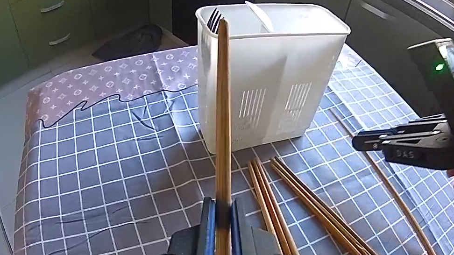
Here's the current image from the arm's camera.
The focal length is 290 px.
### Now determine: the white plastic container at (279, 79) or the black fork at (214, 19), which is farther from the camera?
The white plastic container.

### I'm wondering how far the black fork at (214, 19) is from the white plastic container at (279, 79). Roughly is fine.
9 centimeters.

